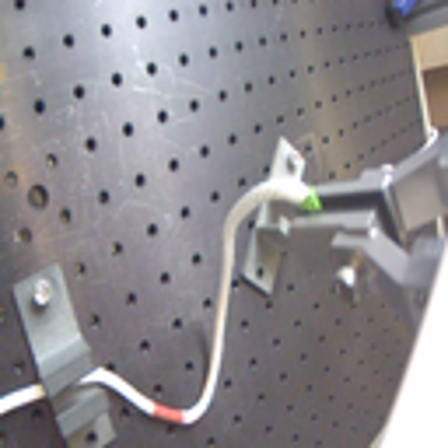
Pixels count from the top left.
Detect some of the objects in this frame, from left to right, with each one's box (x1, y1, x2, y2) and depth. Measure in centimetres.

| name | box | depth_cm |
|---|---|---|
| white cable | [0, 385, 46, 416] | 17.6 |
| gray metal bracket | [14, 266, 116, 448] | 18.0 |
| gray metal bracket | [242, 133, 315, 294] | 26.4 |

